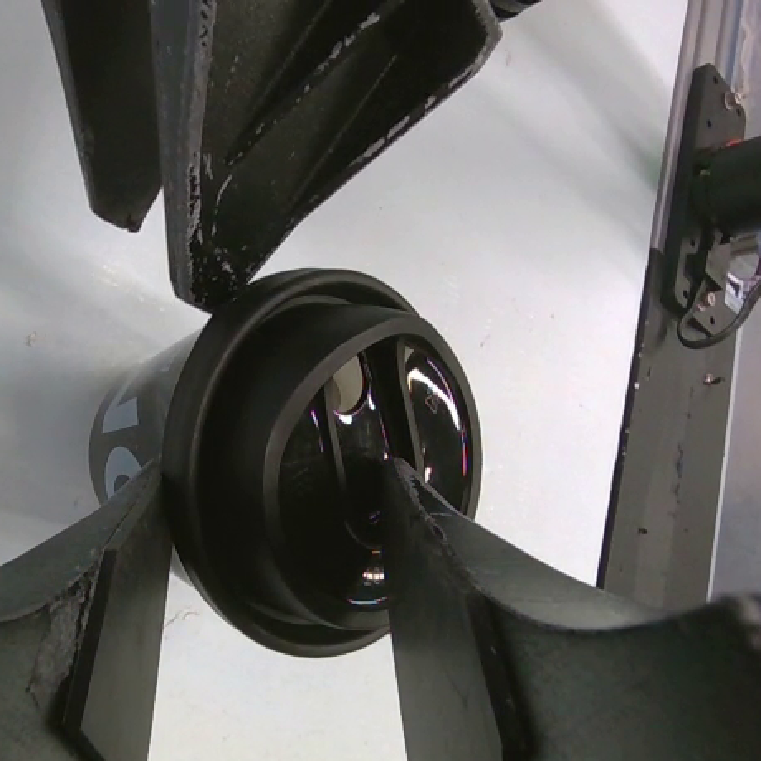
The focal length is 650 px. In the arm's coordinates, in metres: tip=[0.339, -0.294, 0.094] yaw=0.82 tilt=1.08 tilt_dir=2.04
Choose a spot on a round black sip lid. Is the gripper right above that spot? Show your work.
Round black sip lid: at (315, 379)
Spot straight below the gripper: (277, 478)
Gap right in the picture ≈ -0.006 m (measured in the arm's xy plane; from this camera angle, the point appears right of the landing spot)
Gap up in the picture ≈ 0.020 m
Picture right, in the arm's axes = (cos(yaw), sin(yaw)) = (cos(0.82), sin(0.82)) = (0.682, 0.731)
Picture up, in the arm's axes = (-sin(yaw), cos(yaw)) = (-0.731, 0.682)
Move = gap right × picture right + gap up × picture up = -0.006 × (0.682, 0.731) + 0.020 × (-0.731, 0.682) = (-0.019, 0.009) m
Goal = tip + move = (0.339, -0.294) + (-0.019, 0.009) = (0.320, -0.285) m
Length of the move = √((-0.019)² + 0.009²) = 0.021 m
Lined up (within 0.02 m)? 0.021 ≥ 0.02, so no
